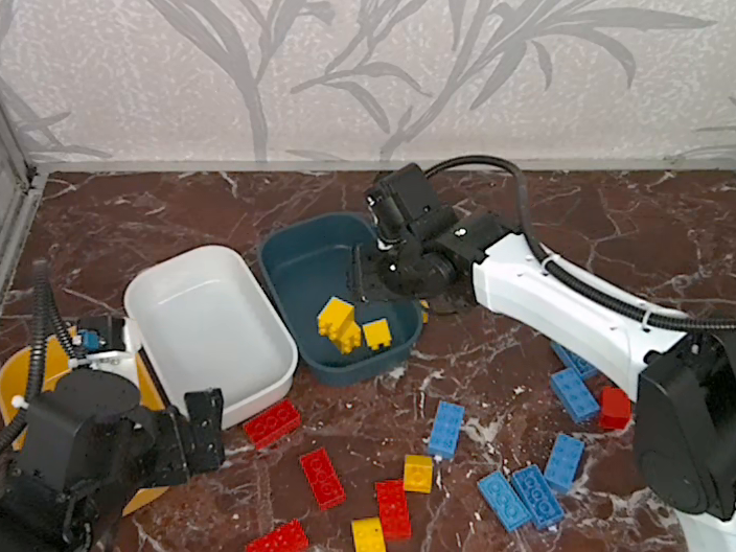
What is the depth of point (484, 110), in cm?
119.7
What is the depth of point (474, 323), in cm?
105.1
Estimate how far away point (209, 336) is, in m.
1.043
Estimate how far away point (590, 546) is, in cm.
85.9
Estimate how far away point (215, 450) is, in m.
0.629
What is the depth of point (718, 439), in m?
0.553
